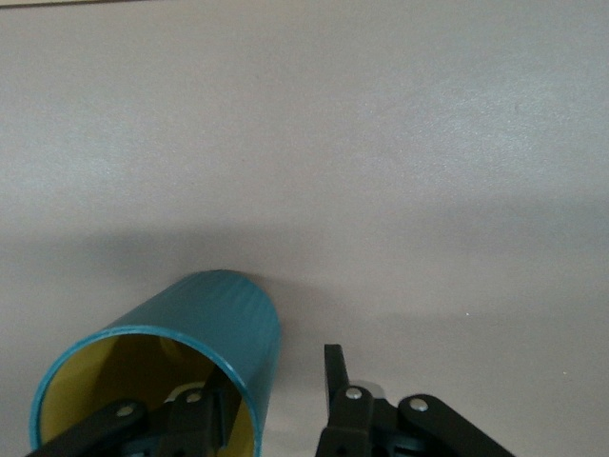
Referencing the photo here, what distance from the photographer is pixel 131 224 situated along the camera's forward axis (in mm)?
213

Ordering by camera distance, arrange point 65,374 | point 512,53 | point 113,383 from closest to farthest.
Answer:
point 65,374
point 113,383
point 512,53

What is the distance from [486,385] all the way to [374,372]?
0.220 feet

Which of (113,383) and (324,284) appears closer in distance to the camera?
(113,383)

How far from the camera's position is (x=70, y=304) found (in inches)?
8.64

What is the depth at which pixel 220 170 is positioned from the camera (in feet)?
0.68

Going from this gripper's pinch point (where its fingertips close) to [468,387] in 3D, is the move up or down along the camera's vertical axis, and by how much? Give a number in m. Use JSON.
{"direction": "down", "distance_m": 0.034}

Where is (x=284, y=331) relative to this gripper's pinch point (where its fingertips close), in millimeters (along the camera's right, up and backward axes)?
(-2, 0, -53)

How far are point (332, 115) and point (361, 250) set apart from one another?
7.7 cm

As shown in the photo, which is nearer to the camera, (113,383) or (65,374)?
(65,374)

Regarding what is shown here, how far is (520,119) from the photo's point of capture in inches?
7.89

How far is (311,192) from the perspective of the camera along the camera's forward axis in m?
0.21

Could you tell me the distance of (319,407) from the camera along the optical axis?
22.1cm

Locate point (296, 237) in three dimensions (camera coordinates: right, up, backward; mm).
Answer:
(-6, -4, -211)

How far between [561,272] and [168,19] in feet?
0.86

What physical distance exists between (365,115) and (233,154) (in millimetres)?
77

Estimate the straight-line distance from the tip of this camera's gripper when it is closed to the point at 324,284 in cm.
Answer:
6.1

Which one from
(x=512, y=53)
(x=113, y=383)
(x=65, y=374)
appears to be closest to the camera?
(x=65, y=374)

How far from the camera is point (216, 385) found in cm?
12.7

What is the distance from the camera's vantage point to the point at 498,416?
0.22 m

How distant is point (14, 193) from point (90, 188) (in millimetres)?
46

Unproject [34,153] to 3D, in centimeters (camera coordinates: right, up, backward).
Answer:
(-15.7, 4.4, -21.0)

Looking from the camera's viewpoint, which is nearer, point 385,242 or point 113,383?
point 113,383

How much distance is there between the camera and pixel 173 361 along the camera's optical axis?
0.22 metres

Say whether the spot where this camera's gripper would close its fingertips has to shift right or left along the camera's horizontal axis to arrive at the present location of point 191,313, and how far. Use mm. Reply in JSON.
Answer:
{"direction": "left", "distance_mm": 34}

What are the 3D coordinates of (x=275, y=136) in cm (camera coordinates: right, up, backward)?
(-1.8, 5.2, -20.5)

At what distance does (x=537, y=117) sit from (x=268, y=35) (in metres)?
0.15
